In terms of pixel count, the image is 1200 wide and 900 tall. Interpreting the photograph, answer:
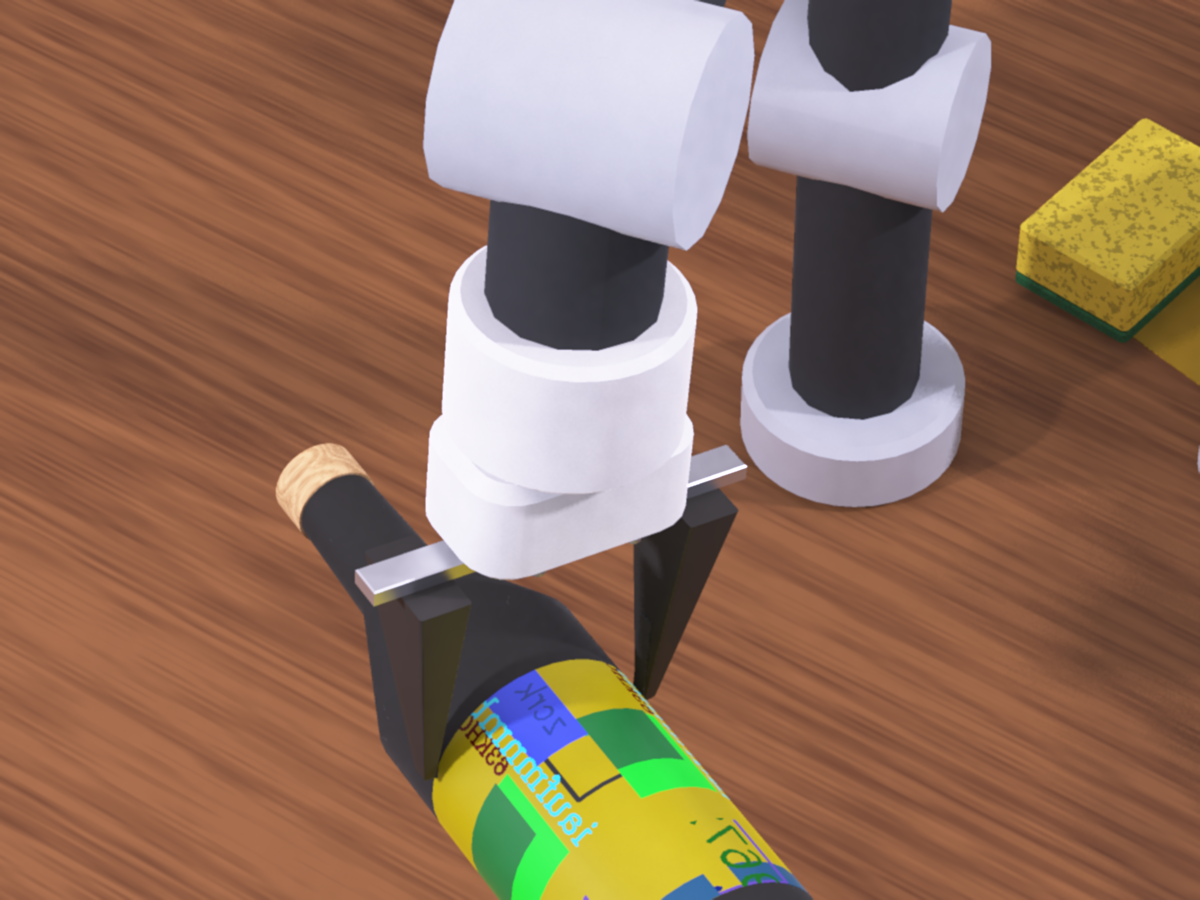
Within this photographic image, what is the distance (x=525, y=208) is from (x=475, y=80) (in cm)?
4.5

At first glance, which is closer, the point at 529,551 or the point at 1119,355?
the point at 529,551

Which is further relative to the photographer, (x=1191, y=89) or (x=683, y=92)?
(x=1191, y=89)

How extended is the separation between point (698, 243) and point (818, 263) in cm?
17.9

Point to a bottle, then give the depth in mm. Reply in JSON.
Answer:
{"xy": [540, 736], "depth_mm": 1318}

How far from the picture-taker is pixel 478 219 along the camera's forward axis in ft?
5.95

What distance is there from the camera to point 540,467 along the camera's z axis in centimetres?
123.8

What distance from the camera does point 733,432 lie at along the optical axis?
1729 mm

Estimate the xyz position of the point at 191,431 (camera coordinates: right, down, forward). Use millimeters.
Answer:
(-167, -8, 1731)

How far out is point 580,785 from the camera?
1.30 meters

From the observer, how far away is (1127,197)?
177.2cm

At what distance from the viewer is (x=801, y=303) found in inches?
65.29

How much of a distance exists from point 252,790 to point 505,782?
30.7 centimetres

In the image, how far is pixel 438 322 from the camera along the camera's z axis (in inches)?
69.79

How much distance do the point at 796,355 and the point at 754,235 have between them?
0.14 m

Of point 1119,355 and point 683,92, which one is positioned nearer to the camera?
point 683,92

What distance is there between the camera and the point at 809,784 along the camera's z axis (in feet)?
5.27

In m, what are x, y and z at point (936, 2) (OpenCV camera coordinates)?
(0.123, -0.163, 1.544)
